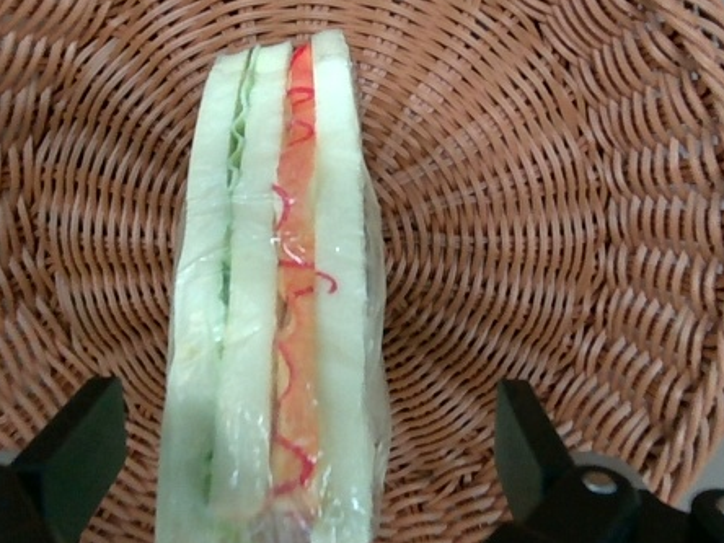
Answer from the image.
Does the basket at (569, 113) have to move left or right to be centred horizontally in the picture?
Left
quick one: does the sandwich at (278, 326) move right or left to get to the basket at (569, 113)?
Right
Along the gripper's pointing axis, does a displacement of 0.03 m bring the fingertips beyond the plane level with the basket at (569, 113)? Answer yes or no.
No
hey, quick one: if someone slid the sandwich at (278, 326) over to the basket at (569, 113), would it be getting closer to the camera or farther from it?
Farther
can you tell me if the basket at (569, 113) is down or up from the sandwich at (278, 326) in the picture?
Up
